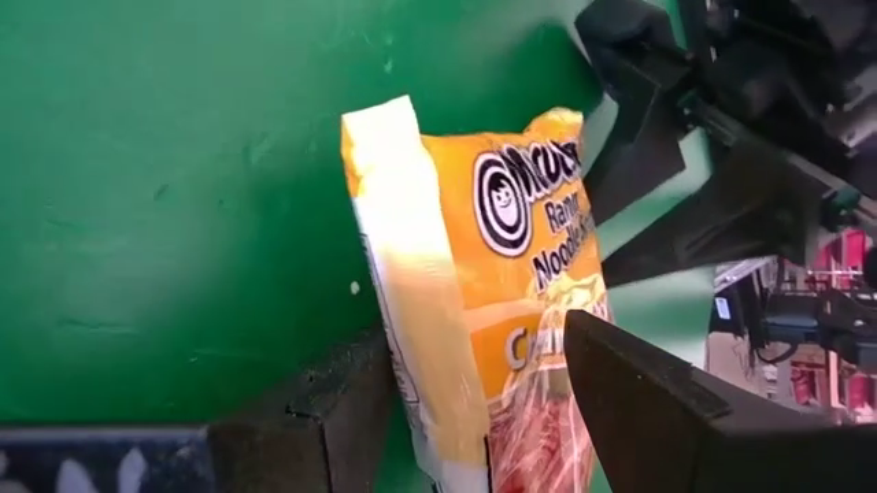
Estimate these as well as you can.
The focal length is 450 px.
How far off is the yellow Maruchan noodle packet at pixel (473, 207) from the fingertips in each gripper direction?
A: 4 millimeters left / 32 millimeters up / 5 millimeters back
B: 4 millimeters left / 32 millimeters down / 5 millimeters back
A
